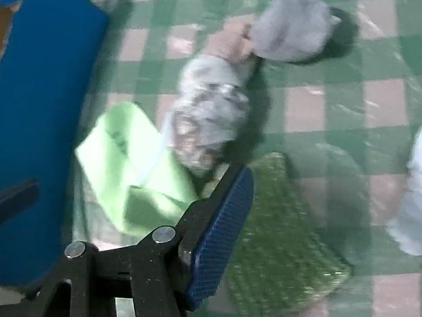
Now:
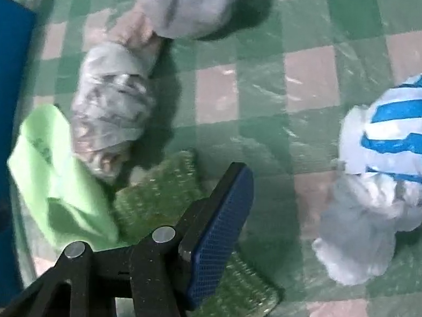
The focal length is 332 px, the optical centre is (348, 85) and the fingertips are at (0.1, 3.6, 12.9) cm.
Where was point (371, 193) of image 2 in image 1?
out of view
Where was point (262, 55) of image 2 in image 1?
[346, 81]
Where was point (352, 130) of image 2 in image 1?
out of view
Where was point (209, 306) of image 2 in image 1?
[289, 280]
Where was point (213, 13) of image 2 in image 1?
[313, 44]
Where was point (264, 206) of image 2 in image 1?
[342, 199]
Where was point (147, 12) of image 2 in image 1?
[255, 36]
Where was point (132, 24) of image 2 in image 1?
[230, 43]
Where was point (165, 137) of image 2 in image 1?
[256, 140]
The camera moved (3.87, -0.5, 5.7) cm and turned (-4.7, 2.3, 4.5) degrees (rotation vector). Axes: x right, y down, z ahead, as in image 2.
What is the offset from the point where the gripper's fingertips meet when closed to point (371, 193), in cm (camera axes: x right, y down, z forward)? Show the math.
In image 1: out of view, so can't triangulate
Depth by eye ≈ 12.4 cm
Right of the camera ≈ 0.9 cm
Down from the camera ≈ 4.2 cm
Offset = (right, down, depth) − fingertips = (0.9, 4.2, 12.4) − (0.1, 3.6, 12.9) = (0.8, 0.6, -0.5) cm
Would closing now pinch that exact spot? yes
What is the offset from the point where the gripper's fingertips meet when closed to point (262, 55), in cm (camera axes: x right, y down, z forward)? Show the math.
In image 1: (346, 81)
Lens distortion: small
Without the rotation = (346, 81) rotated by (4.7, -2.3, -4.5) degrees = (331, 54)
Parallax in x = 331 − 262 = 69 px
Pixels from centre = 331 − 348 = -17 px
Depth = (focal length × move right − pixels from centre × move ahead) ÷ parallax = (332 × 3.87 − (-17) × 5.7) ÷ 69 = (1284.84 − (-96.9)) ÷ 69 = 1381.74 ÷ 69 = 20.0 cm
Right of the camera ≈ -5.3 cm
Down from the camera ≈ -1.9 cm
Offset = (right, down, depth) − fingertips = (-5.3, -1.9, 20.0) − (0.1, 3.6, 12.9) = (-5.4, -5.5, 7.1) cm
Would closing now pinch that exact spot? no
